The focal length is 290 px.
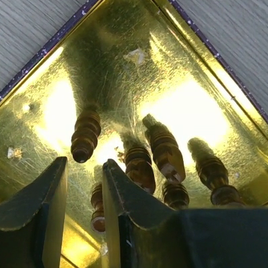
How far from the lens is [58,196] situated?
101mm

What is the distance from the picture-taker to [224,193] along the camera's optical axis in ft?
0.55

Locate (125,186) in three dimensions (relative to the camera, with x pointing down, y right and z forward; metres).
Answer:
(0.018, -0.003, 0.099)

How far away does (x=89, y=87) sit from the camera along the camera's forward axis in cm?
17.3

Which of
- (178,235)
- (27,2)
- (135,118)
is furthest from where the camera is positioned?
(135,118)

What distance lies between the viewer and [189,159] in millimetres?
195

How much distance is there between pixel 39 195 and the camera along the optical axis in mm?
88

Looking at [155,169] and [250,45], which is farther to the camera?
[155,169]

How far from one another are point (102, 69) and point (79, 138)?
4.5cm

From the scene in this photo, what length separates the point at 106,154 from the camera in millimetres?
191

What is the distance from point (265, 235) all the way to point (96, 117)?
0.15 m

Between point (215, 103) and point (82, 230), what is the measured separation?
13.1cm

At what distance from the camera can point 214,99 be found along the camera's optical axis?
0.18 metres

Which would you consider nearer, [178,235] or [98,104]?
[178,235]

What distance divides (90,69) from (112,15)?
32 millimetres

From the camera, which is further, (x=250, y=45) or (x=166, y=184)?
(x=166, y=184)

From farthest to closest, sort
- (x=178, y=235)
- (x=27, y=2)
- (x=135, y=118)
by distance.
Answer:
(x=135, y=118), (x=27, y=2), (x=178, y=235)

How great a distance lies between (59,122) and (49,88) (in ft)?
0.07

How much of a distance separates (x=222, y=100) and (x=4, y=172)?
15.0 cm

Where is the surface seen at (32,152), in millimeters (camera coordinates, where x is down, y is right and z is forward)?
(12, -68, 187)

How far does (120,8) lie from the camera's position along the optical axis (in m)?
0.16

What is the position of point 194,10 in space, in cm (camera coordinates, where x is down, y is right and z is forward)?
(-6.8, 3.3, 16.4)

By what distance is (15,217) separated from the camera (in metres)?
0.07
